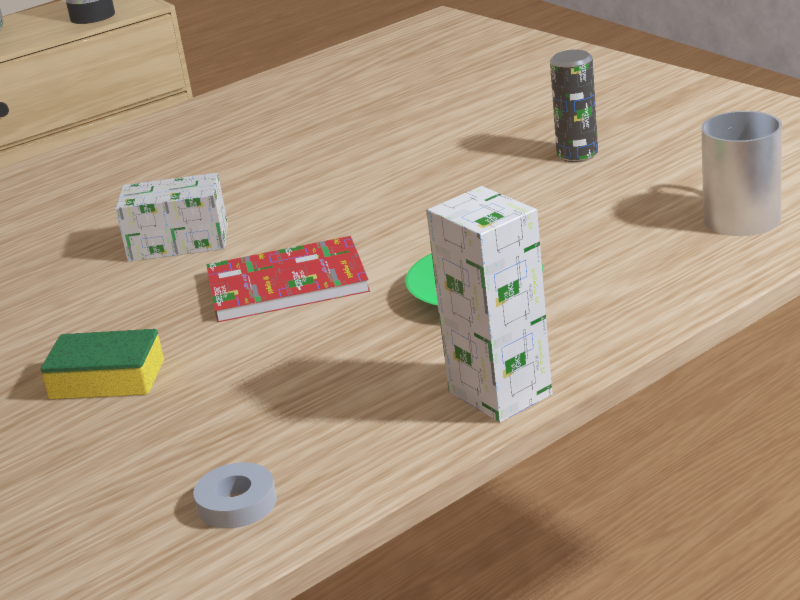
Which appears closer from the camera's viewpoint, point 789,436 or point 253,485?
point 253,485

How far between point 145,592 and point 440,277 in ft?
1.265

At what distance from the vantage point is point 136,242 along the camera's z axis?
171.8cm

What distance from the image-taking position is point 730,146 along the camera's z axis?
155.1 centimetres

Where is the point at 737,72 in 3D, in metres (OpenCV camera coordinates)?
(1.024, -0.690, 4.362)

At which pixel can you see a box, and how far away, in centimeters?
(172, 217), 170.4 centimeters

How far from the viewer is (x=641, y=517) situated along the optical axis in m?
2.557

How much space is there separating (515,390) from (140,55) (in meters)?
1.676

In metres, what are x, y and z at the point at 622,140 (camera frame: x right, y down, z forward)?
(0.289, -0.207, 1.869)

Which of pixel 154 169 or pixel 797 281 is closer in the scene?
pixel 797 281

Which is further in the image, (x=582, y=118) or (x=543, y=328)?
(x=582, y=118)

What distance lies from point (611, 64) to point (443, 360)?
32.67 inches

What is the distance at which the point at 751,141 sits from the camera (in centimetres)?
154.3

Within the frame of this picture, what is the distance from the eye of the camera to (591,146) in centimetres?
181.7

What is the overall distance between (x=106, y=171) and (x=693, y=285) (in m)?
0.874

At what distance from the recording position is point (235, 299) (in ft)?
5.180

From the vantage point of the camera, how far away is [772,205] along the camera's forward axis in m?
1.589

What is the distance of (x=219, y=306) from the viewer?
1.569 meters

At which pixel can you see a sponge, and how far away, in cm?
[102, 364], 144.2 cm
